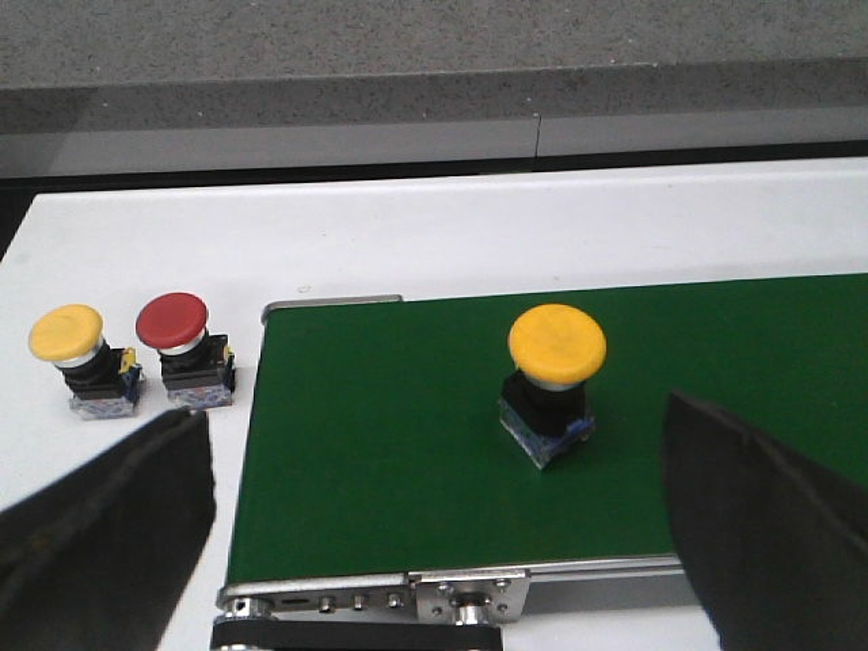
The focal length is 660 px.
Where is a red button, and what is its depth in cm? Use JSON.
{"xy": [170, 322], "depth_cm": 36.9}
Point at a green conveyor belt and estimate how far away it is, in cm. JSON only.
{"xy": [384, 467], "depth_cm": 31.3}
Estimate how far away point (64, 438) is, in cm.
40.9
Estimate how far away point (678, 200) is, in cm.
51.9
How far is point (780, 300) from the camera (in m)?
0.37
